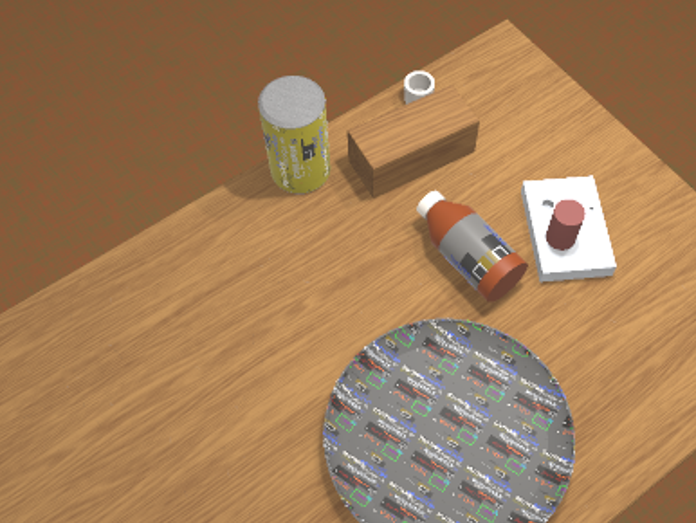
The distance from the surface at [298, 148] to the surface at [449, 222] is 7 inches.
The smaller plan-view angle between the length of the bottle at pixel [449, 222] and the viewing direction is 35°.
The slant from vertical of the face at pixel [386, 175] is 0°.
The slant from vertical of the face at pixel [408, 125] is 90°.
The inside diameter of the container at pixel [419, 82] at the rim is 1 inch.
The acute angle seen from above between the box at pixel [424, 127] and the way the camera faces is 65°.
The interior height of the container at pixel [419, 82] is 1 inch.
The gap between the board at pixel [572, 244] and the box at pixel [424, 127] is 3 inches.
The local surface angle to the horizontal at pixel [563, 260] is 1°.
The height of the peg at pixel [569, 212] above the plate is 2 inches.
